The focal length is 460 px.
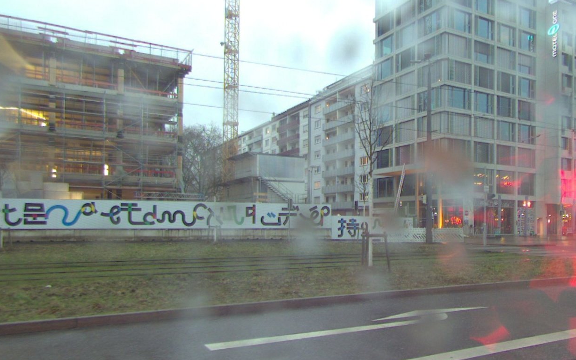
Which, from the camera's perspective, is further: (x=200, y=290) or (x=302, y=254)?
(x=302, y=254)

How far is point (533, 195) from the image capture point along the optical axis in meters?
62.0

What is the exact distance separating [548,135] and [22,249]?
6414 cm

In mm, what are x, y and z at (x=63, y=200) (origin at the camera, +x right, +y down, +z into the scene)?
(-15889, 1472, 33832)

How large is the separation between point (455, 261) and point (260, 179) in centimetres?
3810

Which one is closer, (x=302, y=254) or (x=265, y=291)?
(x=265, y=291)

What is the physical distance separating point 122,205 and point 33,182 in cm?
617

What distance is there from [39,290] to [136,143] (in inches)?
1489

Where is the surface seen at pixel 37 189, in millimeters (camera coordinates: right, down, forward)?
(-17820, 704, 34059)

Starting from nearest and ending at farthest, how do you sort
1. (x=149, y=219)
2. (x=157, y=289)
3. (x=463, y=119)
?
(x=157, y=289)
(x=149, y=219)
(x=463, y=119)

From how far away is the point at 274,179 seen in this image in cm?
5312

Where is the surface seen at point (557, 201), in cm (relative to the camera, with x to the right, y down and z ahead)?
(3854, 288, 6366)

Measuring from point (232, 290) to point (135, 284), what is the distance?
9.98ft

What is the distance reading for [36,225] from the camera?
33.1m

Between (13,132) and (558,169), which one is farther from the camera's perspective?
(558,169)

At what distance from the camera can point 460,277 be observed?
996 cm

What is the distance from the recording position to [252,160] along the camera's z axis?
53339 millimetres

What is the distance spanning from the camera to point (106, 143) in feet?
150

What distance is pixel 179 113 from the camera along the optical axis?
45.9m

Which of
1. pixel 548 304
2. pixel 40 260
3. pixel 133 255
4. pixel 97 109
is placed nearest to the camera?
pixel 548 304

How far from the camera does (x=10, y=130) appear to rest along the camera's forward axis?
3867cm

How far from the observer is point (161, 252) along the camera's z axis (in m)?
19.1

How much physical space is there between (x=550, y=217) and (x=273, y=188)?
134 ft
